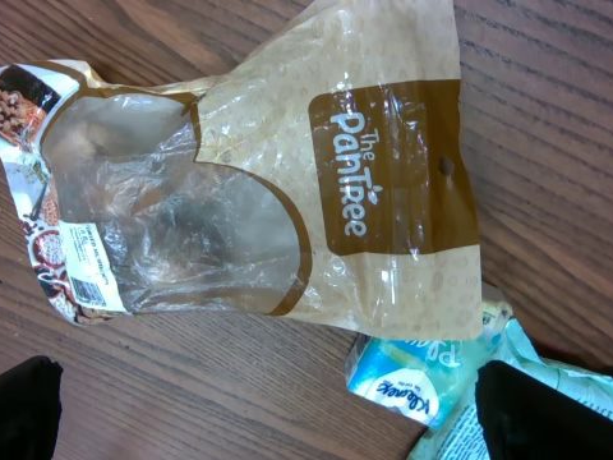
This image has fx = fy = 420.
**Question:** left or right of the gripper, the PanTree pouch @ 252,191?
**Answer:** left

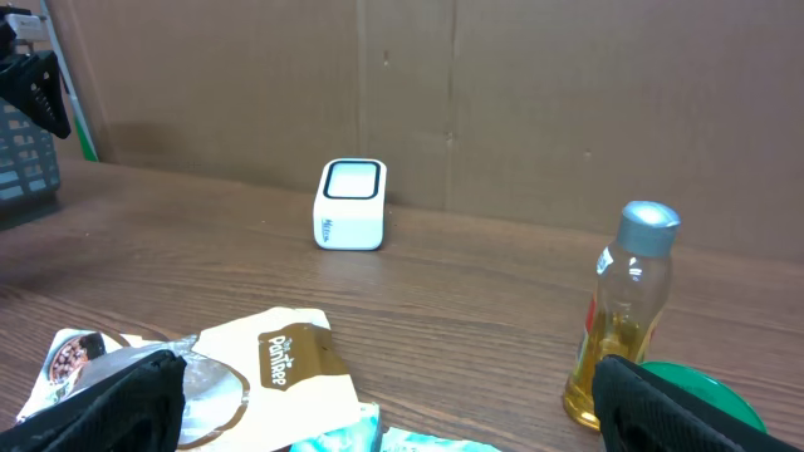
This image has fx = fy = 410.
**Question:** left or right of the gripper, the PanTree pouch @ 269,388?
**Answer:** left

